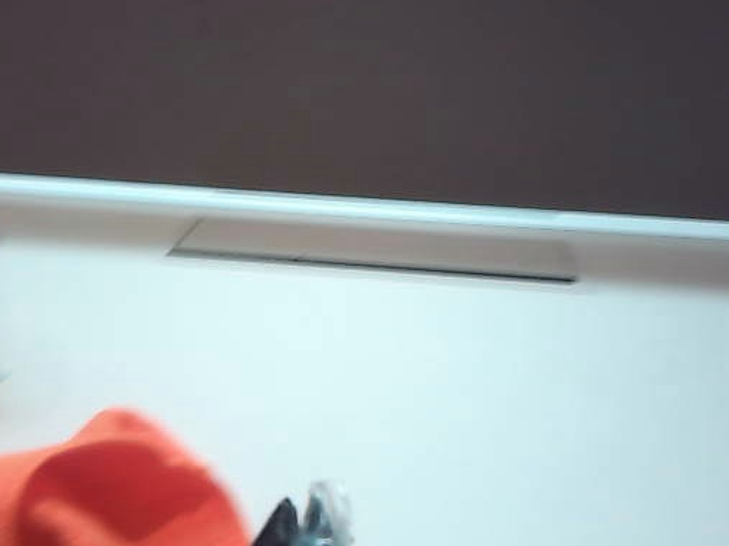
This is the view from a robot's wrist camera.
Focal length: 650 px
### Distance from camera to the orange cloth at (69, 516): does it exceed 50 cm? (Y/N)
N.

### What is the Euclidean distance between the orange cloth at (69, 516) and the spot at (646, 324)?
43.3 cm.

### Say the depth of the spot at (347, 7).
60.9 cm.

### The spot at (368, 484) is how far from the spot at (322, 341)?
14.5 cm.

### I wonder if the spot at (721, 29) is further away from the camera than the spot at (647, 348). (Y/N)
Y.

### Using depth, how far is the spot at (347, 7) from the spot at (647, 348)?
39.9 cm.

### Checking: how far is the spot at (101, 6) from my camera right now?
62.9 cm.

